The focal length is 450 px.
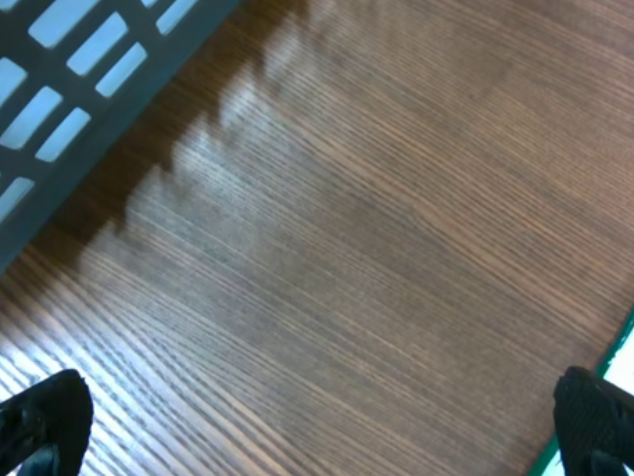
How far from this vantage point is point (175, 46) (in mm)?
226

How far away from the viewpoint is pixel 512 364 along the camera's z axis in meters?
0.215

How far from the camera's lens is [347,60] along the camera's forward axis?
0.240 m

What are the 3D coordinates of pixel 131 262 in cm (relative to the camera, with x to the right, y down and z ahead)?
(-9.5, 1.3, 23.2)

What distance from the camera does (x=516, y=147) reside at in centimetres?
22.8

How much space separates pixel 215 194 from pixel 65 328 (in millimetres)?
102

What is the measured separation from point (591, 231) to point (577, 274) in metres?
0.023

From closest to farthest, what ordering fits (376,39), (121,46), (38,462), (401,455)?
(38,462) < (121,46) < (401,455) < (376,39)

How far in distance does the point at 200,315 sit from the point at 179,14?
0.145 metres

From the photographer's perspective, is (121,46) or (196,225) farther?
(196,225)

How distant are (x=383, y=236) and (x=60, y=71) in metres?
0.157

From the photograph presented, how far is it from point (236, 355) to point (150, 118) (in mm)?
133

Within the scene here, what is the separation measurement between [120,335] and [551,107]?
250 mm

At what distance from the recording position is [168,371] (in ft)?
0.737

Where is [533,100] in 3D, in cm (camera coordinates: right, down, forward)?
(11.3, -7.2, 23.1)

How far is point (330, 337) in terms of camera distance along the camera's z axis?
222mm

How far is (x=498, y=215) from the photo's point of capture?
224mm

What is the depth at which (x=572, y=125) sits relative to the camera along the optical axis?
22.8 cm

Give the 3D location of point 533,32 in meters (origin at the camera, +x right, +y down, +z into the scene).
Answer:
(0.116, -0.110, 0.236)

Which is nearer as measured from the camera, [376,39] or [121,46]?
[121,46]

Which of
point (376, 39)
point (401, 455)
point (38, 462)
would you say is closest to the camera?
point (38, 462)

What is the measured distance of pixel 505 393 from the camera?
8.39 inches
